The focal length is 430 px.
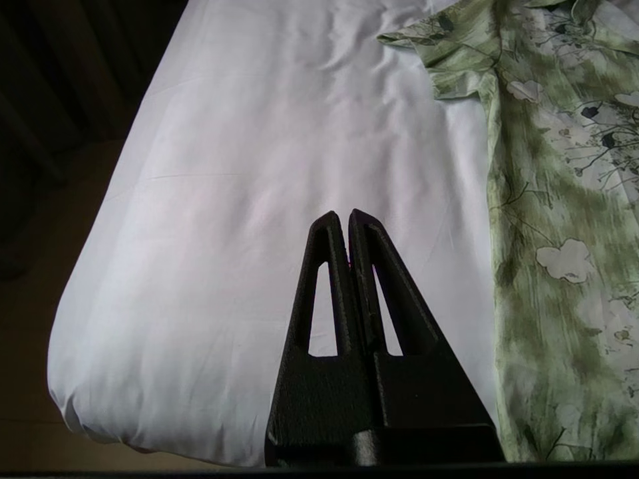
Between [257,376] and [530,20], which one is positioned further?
[530,20]

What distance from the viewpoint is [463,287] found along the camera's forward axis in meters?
0.341

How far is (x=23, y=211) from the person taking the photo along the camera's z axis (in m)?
1.198

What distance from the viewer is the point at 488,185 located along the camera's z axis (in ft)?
1.276

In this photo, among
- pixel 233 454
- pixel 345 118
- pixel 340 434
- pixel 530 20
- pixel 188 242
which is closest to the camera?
pixel 340 434

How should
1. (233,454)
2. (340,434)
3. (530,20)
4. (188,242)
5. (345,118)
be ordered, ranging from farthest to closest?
(530,20)
(345,118)
(188,242)
(233,454)
(340,434)

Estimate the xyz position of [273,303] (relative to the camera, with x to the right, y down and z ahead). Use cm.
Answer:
(-3.6, 4.8, 32.9)

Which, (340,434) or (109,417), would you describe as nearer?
(340,434)

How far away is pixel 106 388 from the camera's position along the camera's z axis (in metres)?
0.300

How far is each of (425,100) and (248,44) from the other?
236 mm

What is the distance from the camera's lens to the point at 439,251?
0.360 m

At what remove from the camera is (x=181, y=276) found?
0.337 meters

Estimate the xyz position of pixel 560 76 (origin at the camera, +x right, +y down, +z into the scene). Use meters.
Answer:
(0.276, -0.188, 0.507)

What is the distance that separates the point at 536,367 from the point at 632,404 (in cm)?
6.3

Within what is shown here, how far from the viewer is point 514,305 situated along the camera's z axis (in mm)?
332

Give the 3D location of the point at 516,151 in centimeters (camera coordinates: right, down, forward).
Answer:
(19.1, -8.6, 42.7)

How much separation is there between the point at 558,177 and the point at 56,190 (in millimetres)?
1417

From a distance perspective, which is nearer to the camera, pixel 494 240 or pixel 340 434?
pixel 340 434

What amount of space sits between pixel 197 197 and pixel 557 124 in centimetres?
36.8

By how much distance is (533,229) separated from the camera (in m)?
0.372

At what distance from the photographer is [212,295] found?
329mm

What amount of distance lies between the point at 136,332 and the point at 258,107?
27.2 cm

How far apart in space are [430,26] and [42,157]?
1.136 metres
